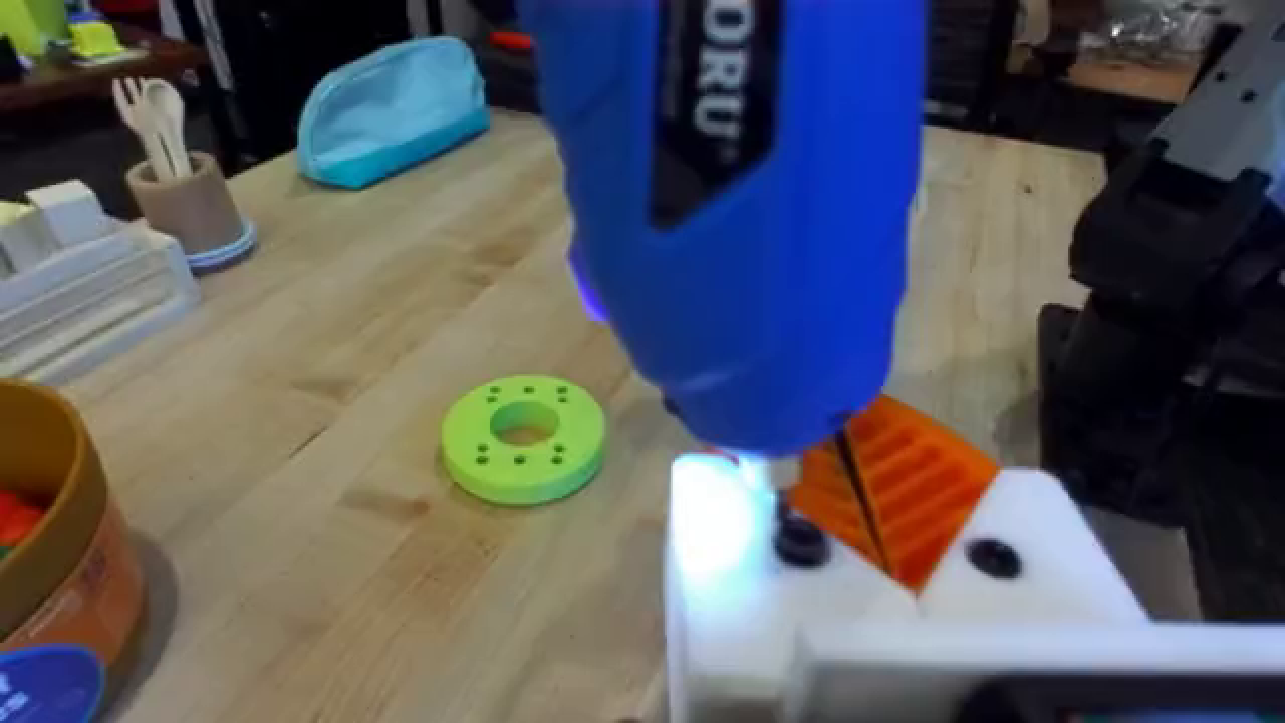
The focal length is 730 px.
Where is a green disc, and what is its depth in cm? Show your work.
Pixel: (519, 474)
Endpoints: (442, 440), (603, 440)
Size in the image = 603 - 442 = 161 px
Physical size ≈ 8.5 cm
Depth = focal length · physical size / size in the image = 730 · 8.5 / 161 = 38.5 cm
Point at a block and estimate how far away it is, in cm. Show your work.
Pixel: (77, 221)
Endpoints: (55, 185), (86, 239)
Size in the image = √((86 - 55)² + (239 - 185)²) = 62 px
Physical size ≈ 3.8 cm
Depth = focal length · physical size / size in the image = 730 · 3.8 / 62 = 44.7 cm
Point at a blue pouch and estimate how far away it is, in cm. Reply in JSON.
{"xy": [394, 109], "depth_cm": 68.7}
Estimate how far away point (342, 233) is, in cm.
59.9
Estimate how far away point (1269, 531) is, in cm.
128.6
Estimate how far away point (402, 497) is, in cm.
37.7
